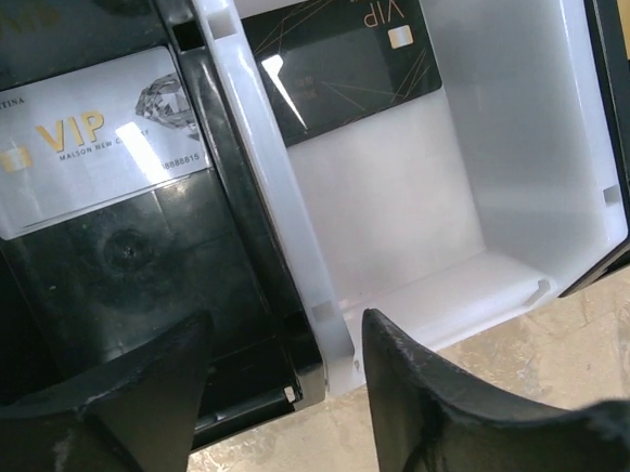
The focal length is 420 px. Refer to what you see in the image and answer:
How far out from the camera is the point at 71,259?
0.615 feet

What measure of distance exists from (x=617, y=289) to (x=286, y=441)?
215mm

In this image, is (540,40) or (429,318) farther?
(429,318)

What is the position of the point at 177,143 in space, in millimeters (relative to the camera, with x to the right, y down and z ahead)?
(-62, -42, 191)

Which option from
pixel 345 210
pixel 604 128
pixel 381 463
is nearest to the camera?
pixel 381 463

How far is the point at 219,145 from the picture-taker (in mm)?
121

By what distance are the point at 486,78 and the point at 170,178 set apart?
147 mm

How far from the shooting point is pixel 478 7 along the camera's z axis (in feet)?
0.575

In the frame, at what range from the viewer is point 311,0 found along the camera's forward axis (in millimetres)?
197

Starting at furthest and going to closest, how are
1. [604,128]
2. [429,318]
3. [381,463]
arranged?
[429,318], [604,128], [381,463]

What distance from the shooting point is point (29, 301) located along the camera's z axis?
185 mm

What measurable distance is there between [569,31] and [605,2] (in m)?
0.013

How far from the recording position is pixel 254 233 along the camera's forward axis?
12.6cm

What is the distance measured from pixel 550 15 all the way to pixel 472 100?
0.179ft

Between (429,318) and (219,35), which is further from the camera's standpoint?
(429,318)

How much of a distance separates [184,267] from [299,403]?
0.273 feet

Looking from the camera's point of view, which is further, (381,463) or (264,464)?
(264,464)

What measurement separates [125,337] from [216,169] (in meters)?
0.116

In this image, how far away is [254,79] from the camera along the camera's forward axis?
0.120m

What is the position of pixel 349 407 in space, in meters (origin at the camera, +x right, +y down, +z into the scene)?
(0.019, 0.093, 0.225)

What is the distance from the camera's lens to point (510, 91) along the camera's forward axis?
17.5 cm

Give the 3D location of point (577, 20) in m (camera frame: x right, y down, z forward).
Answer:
(0.088, -0.072, 0.143)

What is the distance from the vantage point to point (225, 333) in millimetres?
205
